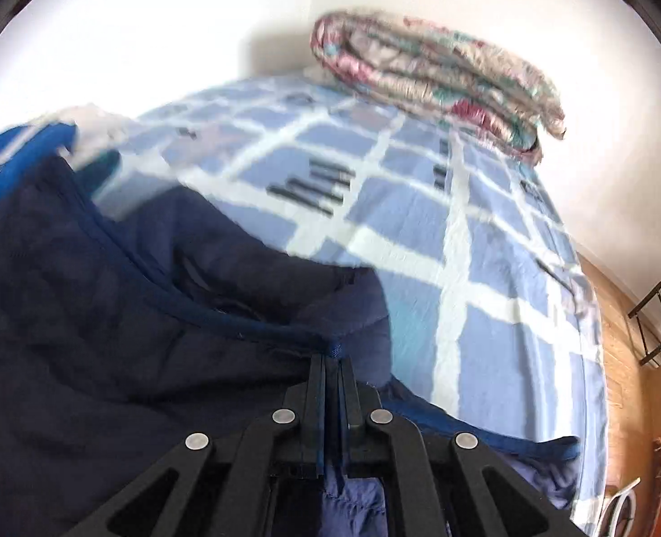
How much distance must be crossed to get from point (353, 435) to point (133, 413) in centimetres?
13.3

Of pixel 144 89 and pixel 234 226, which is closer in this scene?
pixel 234 226

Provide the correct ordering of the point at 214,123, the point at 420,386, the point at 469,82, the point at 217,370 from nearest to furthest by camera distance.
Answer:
the point at 217,370, the point at 420,386, the point at 214,123, the point at 469,82

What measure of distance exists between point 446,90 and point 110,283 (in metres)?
0.782

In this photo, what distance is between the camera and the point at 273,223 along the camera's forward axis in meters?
0.262

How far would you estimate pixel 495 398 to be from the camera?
0.586 ft

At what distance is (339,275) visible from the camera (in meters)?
0.174

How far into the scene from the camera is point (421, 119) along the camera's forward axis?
62.4cm

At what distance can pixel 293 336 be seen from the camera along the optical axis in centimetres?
14.1

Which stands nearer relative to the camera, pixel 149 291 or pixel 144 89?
pixel 149 291

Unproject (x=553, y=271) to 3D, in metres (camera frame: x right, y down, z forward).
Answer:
(0.332, -0.002, 0.316)

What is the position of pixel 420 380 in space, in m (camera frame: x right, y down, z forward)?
(0.066, 0.080, 0.183)

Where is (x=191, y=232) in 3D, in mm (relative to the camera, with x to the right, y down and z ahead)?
(-106, -29, 193)

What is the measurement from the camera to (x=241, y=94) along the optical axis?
0.565 m

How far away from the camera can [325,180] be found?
0.329 m

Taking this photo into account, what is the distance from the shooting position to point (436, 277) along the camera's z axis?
254mm

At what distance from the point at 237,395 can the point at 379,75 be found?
0.767 metres

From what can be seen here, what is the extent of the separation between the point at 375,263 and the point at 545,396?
21.6 centimetres

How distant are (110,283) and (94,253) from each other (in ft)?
0.118

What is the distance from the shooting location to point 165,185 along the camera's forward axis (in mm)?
274

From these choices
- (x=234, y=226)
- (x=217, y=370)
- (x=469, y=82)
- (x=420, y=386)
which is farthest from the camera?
(x=469, y=82)

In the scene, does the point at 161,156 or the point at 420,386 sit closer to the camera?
the point at 420,386

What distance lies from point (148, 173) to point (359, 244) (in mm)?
283
